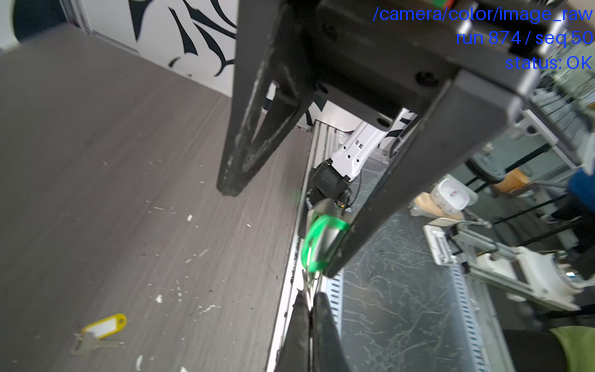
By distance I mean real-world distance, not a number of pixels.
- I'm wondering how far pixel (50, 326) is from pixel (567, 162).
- 867 mm
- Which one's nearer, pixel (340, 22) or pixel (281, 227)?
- Pixel (340, 22)
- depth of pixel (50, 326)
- 322 mm
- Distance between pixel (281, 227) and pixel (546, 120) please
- 565 mm
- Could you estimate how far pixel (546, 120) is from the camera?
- 396 mm
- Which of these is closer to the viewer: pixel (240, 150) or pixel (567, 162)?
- Pixel (240, 150)
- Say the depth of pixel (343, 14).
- 73 mm
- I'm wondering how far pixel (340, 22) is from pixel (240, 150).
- 59 mm
